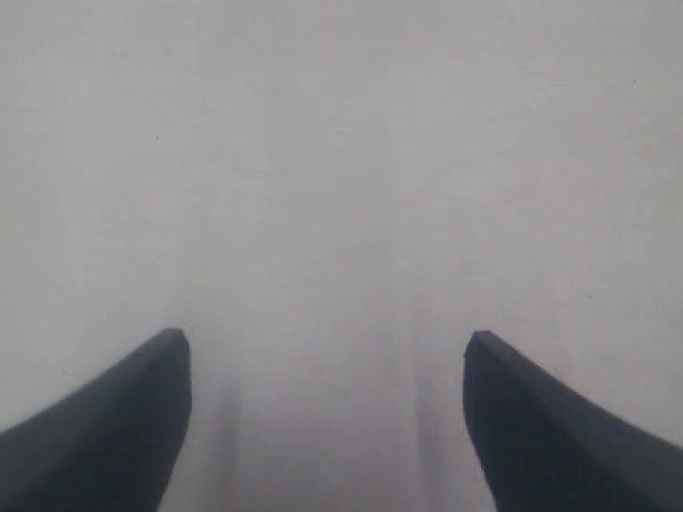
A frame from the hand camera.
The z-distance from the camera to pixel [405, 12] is 255 millimetres.
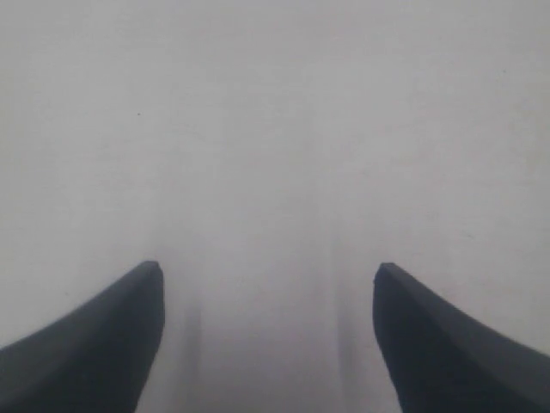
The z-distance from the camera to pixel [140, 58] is 240 millimetres.
